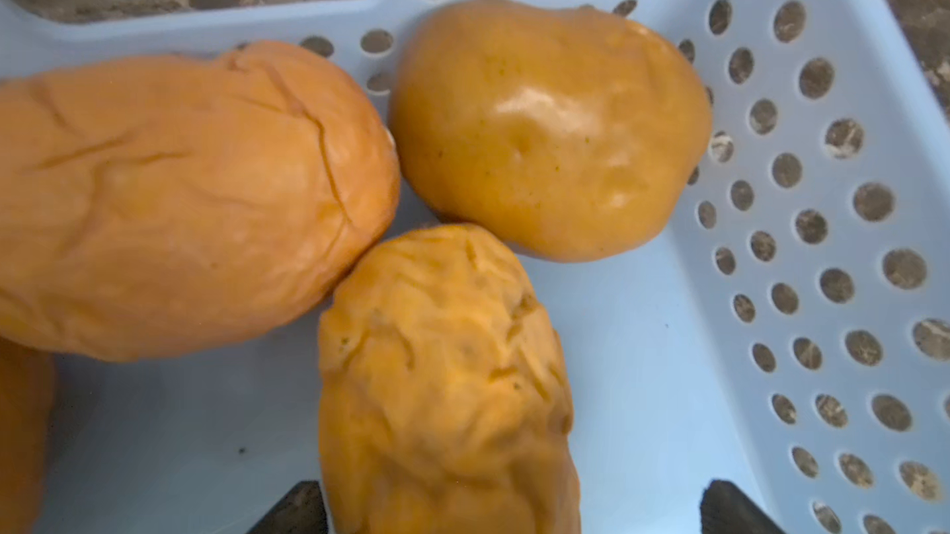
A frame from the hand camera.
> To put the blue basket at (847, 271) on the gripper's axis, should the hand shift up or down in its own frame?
up
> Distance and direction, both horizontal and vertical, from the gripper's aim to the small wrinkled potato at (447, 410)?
left: 0.5 in, up: 1.1 in
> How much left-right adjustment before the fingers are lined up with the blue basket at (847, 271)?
right: 3.0 in
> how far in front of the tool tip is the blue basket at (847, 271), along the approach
1.1 in
